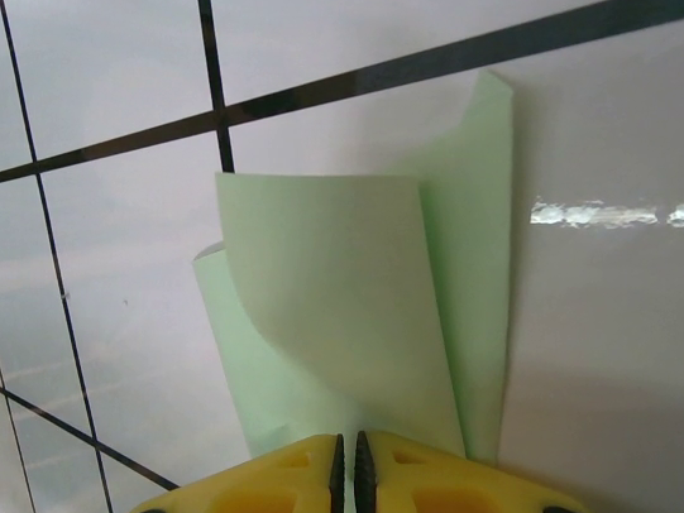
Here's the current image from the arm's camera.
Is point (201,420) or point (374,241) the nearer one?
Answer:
Point (374,241)
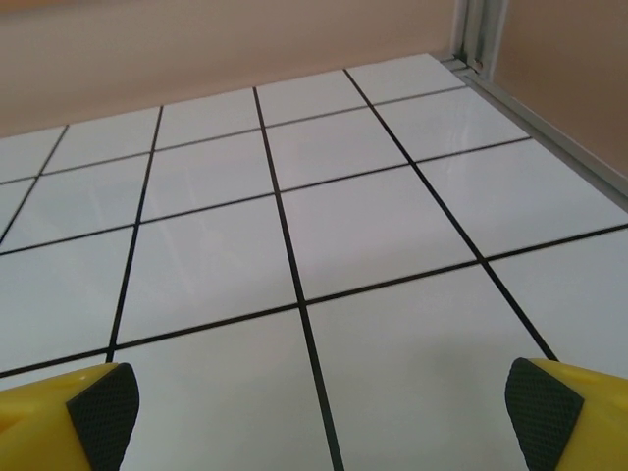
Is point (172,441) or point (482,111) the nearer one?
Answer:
Point (172,441)
